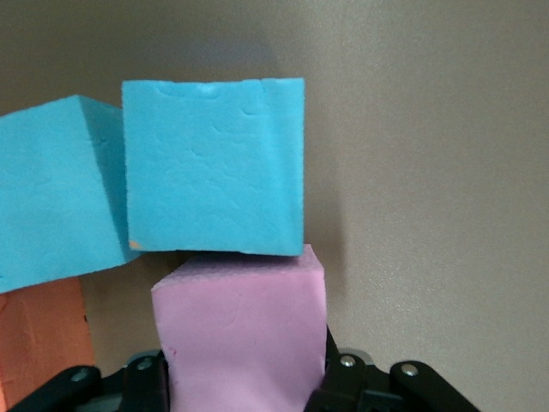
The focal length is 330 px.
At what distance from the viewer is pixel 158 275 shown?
179 millimetres

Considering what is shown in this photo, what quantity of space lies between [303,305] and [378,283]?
2.89 inches

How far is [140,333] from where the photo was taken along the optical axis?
18.3cm

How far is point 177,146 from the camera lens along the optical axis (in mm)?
110

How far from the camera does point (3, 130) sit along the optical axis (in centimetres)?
11.3

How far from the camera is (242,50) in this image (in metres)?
0.165

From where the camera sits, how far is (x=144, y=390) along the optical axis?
0.094 metres

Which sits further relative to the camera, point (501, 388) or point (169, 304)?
point (501, 388)

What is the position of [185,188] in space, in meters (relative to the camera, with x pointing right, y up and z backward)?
(-0.030, 0.006, -0.111)

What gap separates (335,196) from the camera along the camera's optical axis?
16.8cm

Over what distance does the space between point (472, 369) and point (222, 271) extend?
0.146 metres

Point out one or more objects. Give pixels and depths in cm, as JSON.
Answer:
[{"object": "pink cube", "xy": [242, 336], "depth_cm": 11.3}]

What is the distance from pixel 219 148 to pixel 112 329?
136 millimetres

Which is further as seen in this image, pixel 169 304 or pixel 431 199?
pixel 431 199

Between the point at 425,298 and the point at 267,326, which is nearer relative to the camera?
the point at 267,326

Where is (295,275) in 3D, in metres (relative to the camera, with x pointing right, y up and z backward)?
(0.006, -0.023, -0.111)

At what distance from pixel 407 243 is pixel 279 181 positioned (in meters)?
0.092

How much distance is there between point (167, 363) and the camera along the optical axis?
11.8cm
